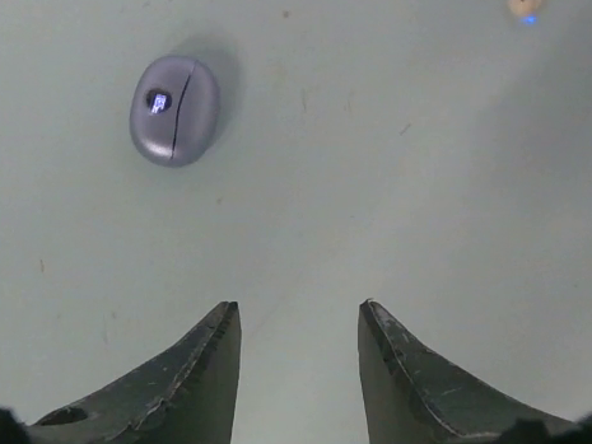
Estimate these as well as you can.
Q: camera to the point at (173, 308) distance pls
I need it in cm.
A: 31.9
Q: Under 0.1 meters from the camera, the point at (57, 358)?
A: No
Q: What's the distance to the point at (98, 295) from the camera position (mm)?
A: 314
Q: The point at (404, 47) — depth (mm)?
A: 361
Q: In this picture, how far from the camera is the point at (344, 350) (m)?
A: 0.329
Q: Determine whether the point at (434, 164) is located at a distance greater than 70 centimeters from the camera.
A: No
